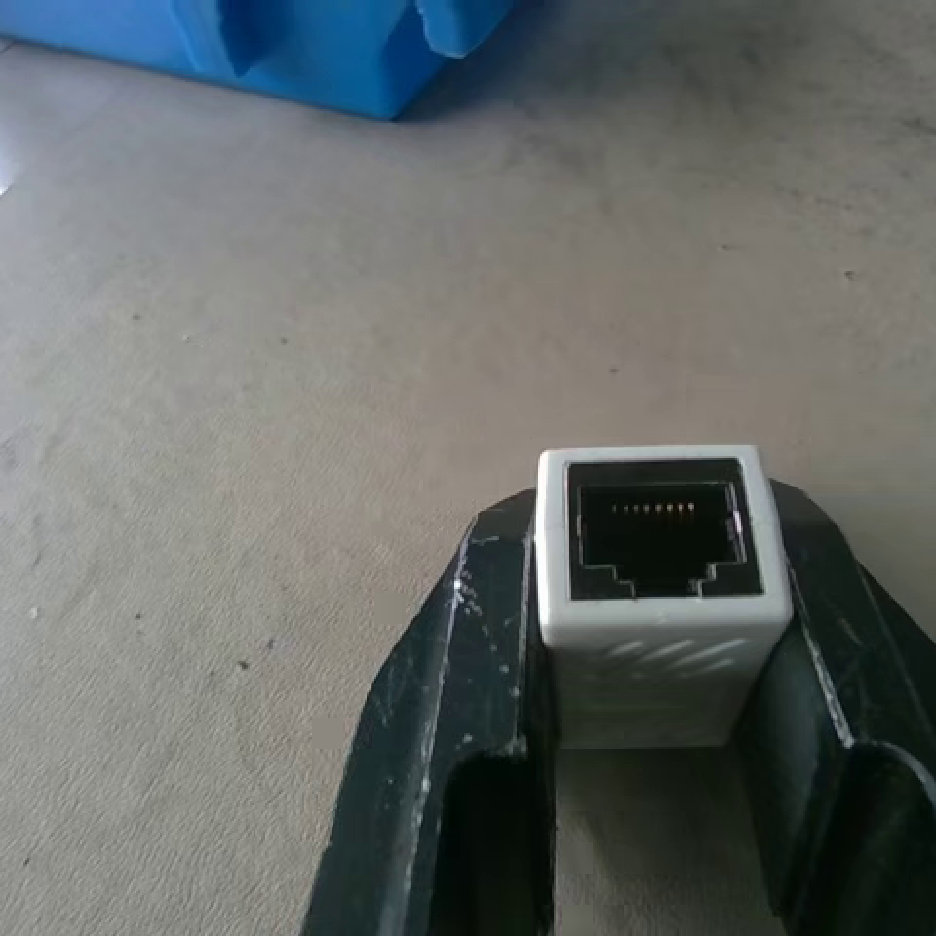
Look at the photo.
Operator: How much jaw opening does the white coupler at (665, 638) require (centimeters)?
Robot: roughly 2.1 centimeters
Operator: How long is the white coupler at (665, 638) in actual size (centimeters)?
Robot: roughly 3.1 centimeters
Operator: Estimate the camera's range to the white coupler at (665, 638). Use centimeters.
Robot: roughly 6.5 centimeters
